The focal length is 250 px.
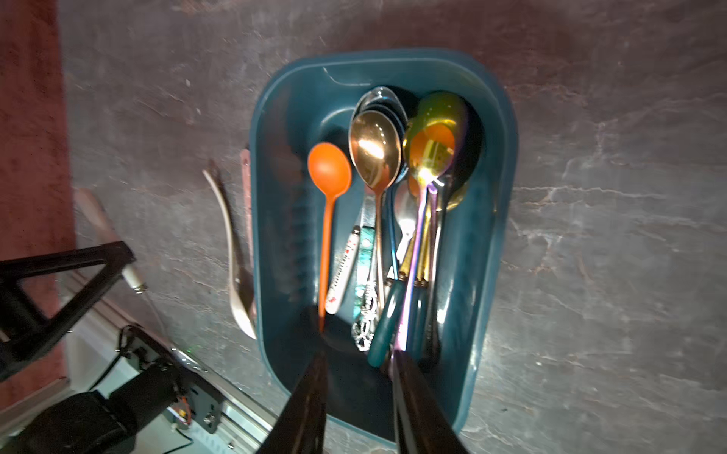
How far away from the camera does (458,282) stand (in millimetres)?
202

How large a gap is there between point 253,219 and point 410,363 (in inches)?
5.80

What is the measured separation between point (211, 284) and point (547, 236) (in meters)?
0.36

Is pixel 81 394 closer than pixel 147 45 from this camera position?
No

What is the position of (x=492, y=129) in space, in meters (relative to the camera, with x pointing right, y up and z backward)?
(0.073, 0.047, -0.140)

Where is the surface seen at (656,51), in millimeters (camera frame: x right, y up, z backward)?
(170, 91, -145)

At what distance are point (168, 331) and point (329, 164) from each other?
368 millimetres

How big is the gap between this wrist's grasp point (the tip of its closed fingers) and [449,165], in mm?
119

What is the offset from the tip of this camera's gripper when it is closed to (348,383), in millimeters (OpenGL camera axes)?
(-9, -82, -130)

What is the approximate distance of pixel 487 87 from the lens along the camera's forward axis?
121 mm

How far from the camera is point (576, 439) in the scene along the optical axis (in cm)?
20.4

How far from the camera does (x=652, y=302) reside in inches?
6.66

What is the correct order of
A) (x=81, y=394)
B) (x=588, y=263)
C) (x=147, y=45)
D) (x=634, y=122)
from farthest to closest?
1. (x=81, y=394)
2. (x=147, y=45)
3. (x=588, y=263)
4. (x=634, y=122)

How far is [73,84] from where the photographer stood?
1.134 ft

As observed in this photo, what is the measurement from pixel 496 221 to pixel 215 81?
0.28 metres

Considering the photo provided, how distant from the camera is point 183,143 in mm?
292

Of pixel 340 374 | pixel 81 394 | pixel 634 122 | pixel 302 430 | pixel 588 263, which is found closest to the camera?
pixel 302 430

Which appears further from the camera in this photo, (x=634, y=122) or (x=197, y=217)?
(x=197, y=217)

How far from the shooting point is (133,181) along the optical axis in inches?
13.37

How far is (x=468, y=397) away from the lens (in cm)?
15.8

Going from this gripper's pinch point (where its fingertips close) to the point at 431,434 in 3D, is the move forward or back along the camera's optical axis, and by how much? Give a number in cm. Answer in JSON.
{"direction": "back", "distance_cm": 3.4}

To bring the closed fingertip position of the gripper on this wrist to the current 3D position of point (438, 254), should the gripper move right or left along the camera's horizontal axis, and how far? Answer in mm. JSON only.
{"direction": "right", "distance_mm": 58}

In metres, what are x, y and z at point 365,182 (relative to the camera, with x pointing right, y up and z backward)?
(0.006, 0.029, -0.205)

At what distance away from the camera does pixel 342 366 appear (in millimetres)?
239

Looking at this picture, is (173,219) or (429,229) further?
(173,219)

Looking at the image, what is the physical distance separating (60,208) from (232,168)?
1.391ft

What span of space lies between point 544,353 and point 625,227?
0.10 metres
